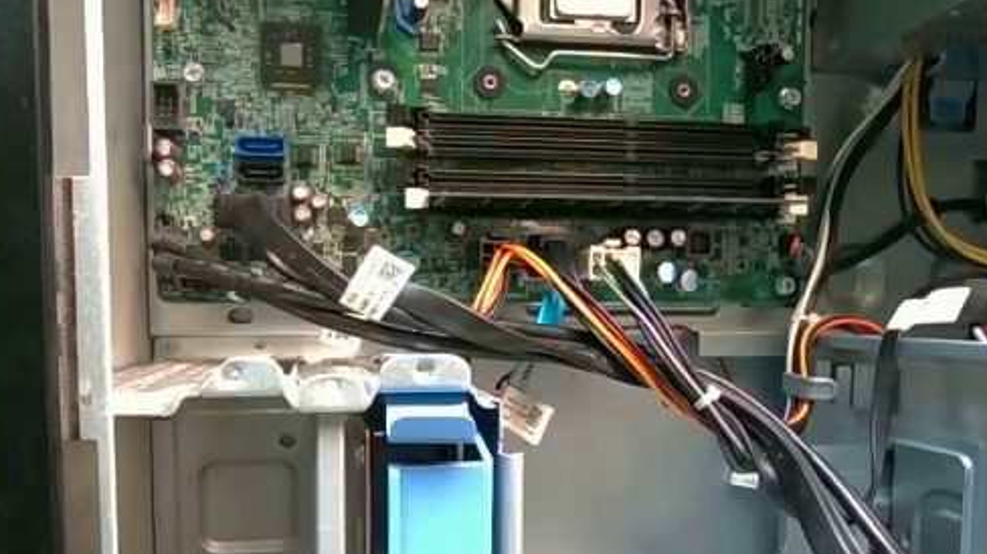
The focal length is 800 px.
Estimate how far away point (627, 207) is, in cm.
29.0
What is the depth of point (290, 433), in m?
0.307
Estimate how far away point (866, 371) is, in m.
0.272
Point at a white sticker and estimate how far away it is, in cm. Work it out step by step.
Pixel: (381, 275)
Opposite edges: (360, 315), (394, 254)
Size in the image = √((394 - 360)² + (315 - 254)²) = 70 px
Actual size ≈ 2.0 cm
Depth = focal length × actual size / size in the image = 800 × 2.0 / 70 = 22.9 cm
